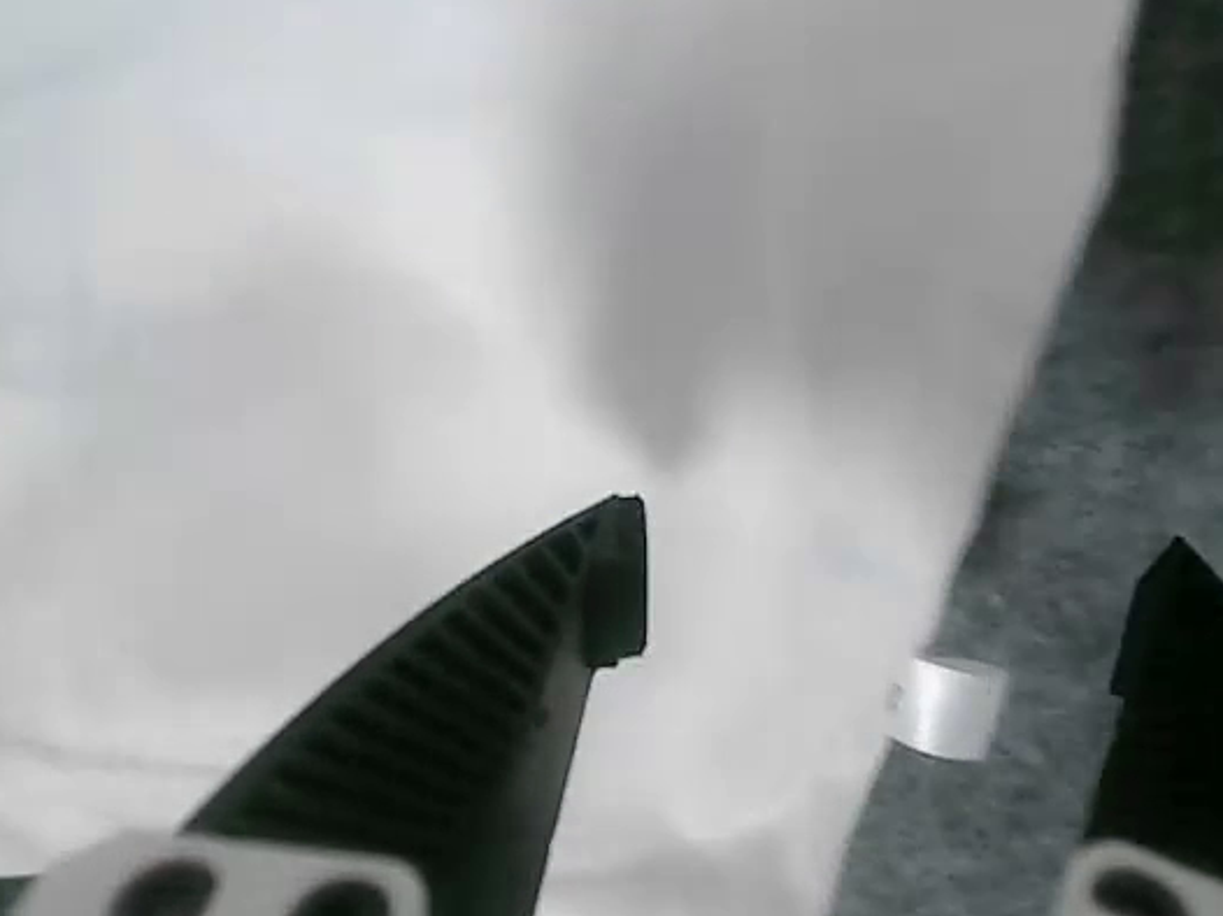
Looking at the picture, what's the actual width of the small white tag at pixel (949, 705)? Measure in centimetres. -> 1.5 centimetres
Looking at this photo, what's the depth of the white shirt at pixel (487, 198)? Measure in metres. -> 0.144 metres
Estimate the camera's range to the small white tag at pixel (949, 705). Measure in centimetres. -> 15.5 centimetres
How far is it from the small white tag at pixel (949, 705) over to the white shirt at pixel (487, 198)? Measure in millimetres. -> 99 millimetres
